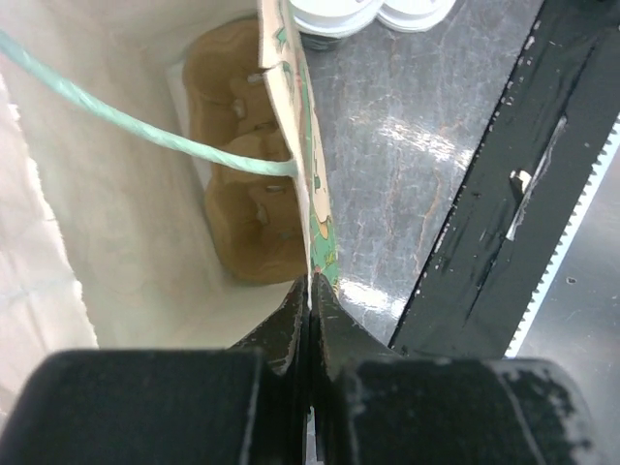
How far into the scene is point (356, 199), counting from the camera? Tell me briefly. It's about 37.6 centimetres away.
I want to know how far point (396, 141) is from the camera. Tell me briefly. Somewhere near 37.0 centimetres.
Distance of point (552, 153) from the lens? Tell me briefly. About 37.2 centimetres from the camera.
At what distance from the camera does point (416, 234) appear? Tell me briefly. Depth: 38.2 centimetres.
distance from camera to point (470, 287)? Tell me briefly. Approximately 38.9 centimetres.
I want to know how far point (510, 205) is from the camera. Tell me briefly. It's about 37.9 centimetres away.
